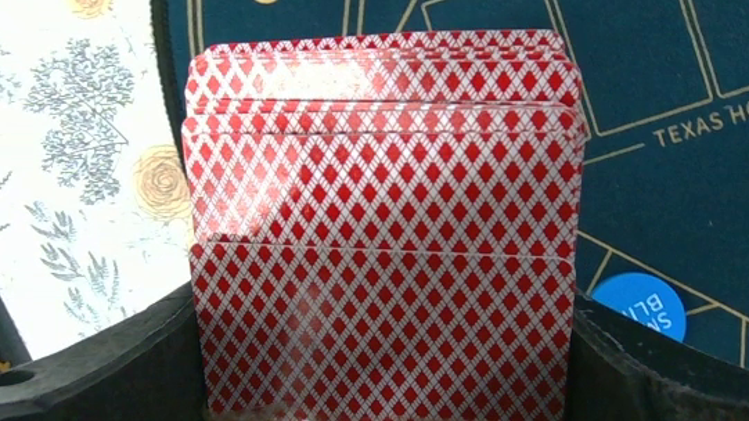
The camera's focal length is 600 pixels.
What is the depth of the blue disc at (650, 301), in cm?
29.3
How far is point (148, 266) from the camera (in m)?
0.31
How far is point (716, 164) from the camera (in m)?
0.30
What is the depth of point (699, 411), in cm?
5.8
